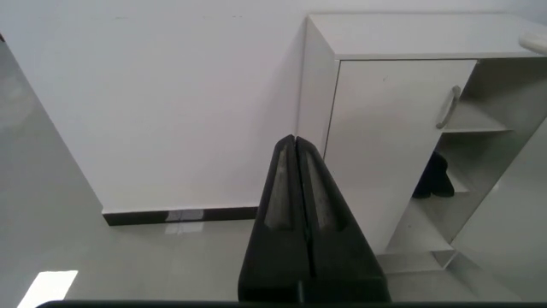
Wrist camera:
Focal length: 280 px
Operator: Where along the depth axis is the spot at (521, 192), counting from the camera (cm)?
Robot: 54.4 centimeters
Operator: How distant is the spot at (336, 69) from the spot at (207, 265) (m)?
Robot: 0.722 meters
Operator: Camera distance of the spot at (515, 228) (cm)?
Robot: 57.2 centimeters
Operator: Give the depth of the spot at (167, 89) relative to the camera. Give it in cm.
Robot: 65.9 centimeters
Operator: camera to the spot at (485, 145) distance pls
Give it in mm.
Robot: 601 millimeters
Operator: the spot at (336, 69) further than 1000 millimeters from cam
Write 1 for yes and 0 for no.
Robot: 0
